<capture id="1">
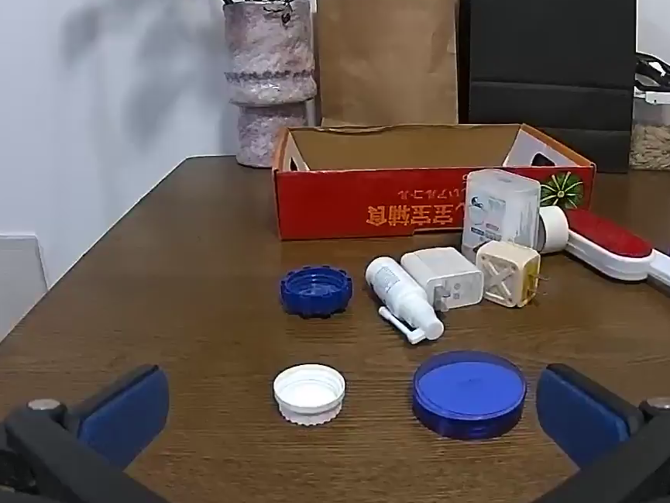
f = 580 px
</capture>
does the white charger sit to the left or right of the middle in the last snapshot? right
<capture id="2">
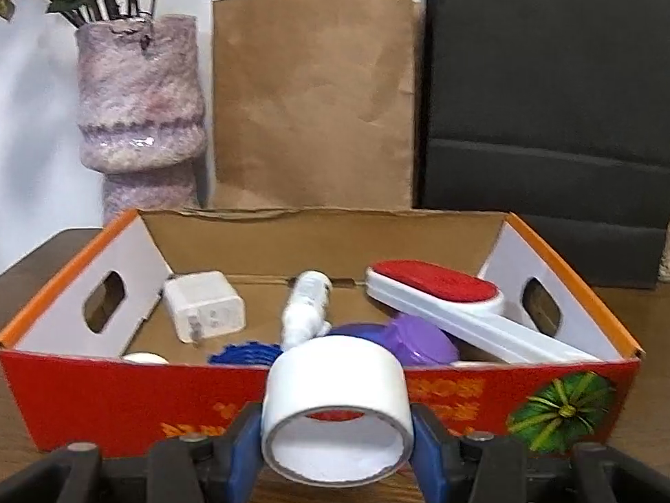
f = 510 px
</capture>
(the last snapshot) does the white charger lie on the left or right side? left
